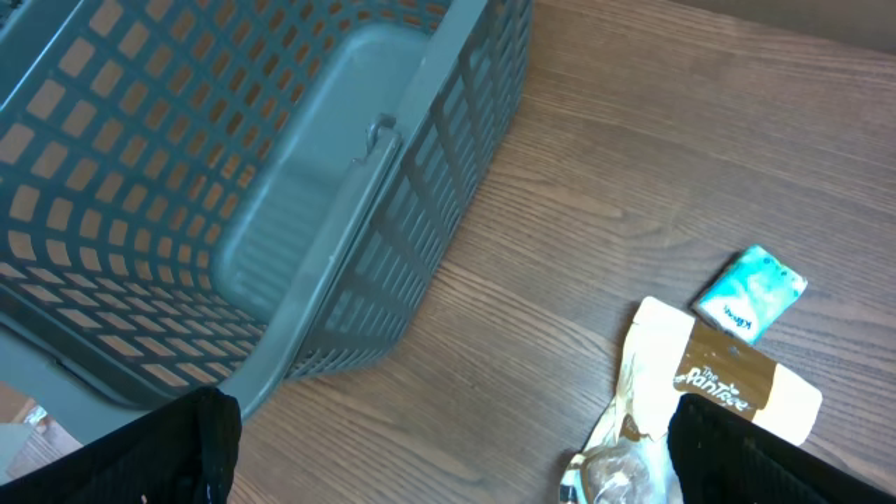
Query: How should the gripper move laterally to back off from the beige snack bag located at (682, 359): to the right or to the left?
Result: Left
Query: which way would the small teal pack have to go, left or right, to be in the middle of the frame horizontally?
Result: Left
